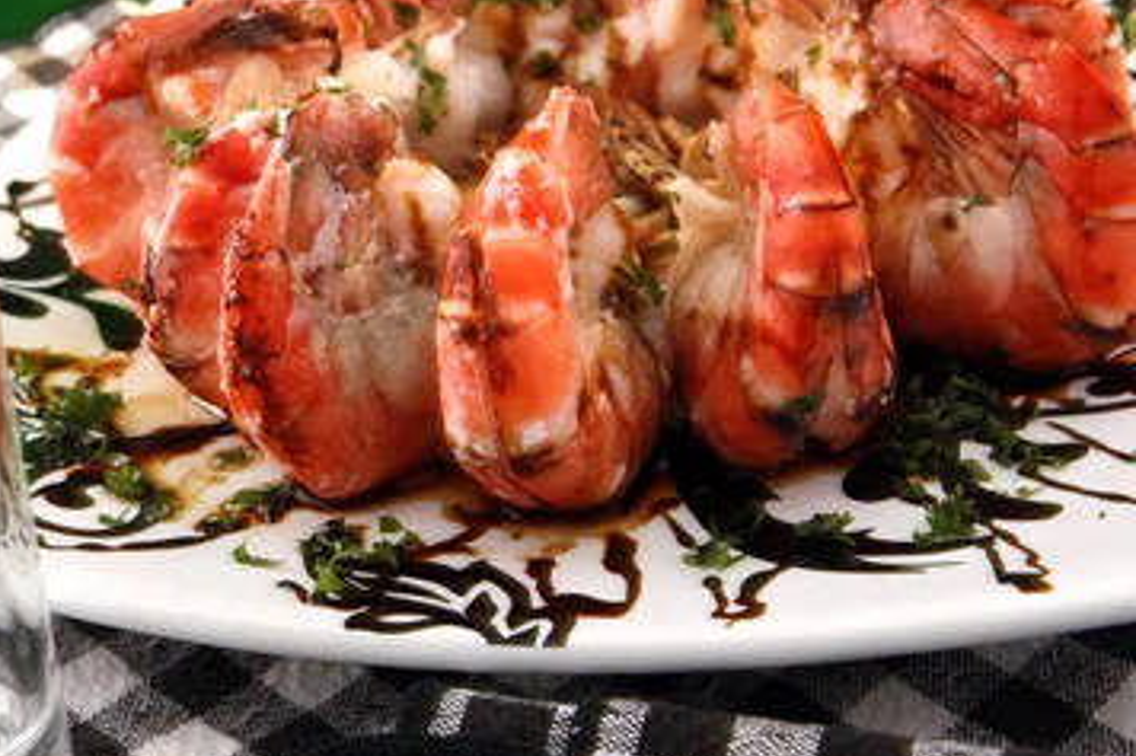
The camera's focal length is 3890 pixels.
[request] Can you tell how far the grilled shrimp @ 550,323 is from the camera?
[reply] Roughly 0.628 metres.
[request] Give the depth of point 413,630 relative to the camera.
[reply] 0.622 metres from the camera.
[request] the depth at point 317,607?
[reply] 0.629 metres.
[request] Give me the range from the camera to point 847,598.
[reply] Close to 0.618 metres.
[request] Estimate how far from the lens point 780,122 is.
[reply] It's 0.645 metres away.
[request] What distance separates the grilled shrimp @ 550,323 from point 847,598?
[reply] Estimated: 0.065 metres.
